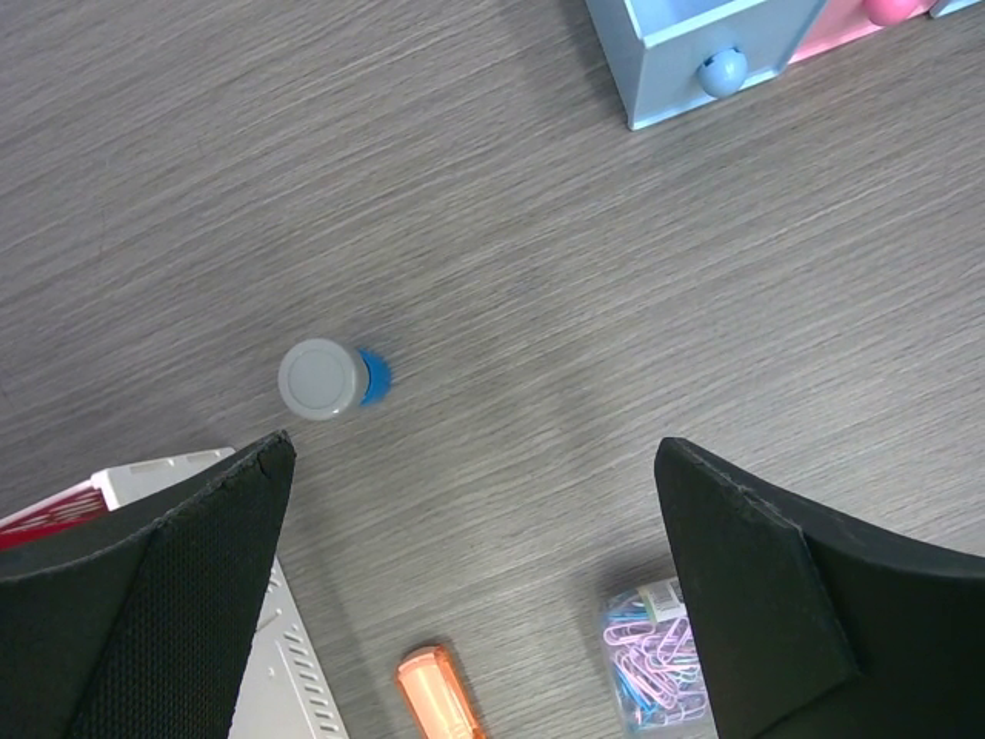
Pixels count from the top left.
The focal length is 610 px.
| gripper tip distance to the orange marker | 17.9cm |
